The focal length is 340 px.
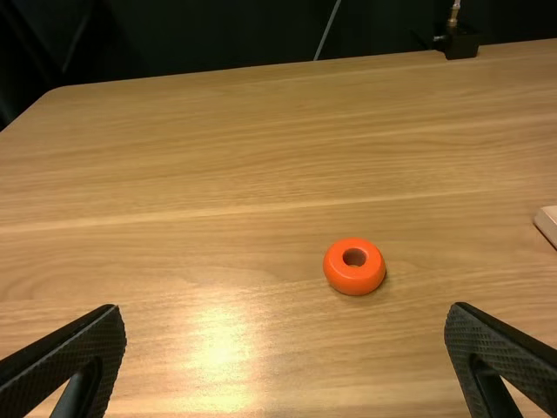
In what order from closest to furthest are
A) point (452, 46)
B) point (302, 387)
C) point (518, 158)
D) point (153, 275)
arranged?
1. point (302, 387)
2. point (153, 275)
3. point (518, 158)
4. point (452, 46)

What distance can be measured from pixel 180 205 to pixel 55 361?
0.27m

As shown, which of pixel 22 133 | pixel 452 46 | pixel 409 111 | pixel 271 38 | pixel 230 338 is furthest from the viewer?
pixel 271 38

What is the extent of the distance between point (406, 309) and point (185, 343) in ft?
0.49

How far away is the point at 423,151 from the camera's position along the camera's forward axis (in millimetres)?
356

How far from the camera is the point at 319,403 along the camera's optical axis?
0.19m

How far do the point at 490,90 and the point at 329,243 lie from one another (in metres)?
0.34

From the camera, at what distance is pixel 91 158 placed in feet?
1.33

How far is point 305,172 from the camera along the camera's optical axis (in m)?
0.35

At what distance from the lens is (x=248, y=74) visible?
0.55m

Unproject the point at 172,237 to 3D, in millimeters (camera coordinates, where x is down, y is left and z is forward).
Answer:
(26, 95, 296)

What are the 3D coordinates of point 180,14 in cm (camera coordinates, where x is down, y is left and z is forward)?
(-33.1, 17.3, 57.9)

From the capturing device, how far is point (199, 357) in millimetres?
216

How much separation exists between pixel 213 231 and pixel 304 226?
0.258 ft

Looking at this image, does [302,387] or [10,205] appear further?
[10,205]

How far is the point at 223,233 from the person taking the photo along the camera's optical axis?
0.29 metres

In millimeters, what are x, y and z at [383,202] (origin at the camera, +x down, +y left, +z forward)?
(-4, -91, 305)

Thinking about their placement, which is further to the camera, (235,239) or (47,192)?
(47,192)

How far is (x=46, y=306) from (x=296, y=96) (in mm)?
376

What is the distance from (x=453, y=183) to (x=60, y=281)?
0.35 metres

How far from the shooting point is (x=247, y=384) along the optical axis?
201mm

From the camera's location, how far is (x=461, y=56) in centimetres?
52.0

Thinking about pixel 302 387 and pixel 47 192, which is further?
pixel 47 192
